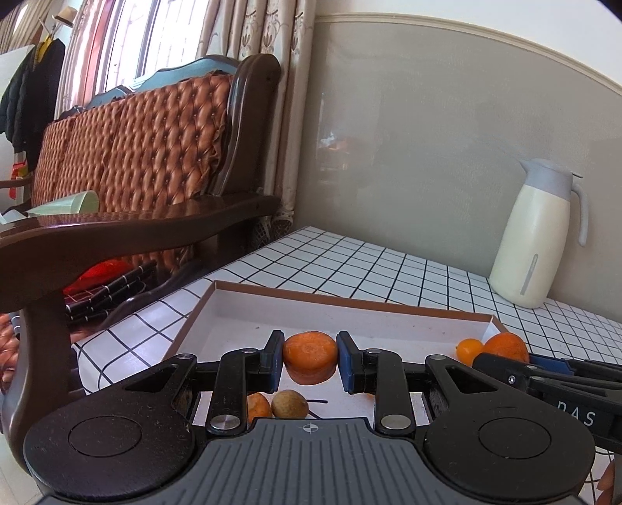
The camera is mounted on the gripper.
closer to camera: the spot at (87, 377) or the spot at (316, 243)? spot at (87, 377)
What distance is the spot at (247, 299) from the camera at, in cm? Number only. 29.8
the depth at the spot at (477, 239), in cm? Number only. 56.3
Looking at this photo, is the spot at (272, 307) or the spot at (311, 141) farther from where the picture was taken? spot at (311, 141)
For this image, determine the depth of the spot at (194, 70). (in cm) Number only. 58.5
